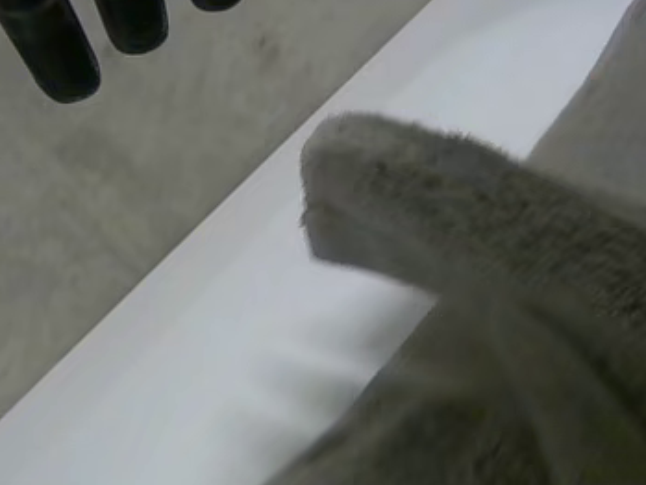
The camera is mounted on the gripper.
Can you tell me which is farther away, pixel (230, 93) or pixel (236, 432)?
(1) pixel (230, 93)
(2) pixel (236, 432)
1
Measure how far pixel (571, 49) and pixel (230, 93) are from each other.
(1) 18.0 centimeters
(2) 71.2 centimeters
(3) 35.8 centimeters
3
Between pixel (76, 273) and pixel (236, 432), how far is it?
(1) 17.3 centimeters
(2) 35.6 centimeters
2
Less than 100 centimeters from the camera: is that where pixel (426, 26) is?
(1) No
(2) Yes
2
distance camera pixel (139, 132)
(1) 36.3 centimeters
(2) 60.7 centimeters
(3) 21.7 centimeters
2
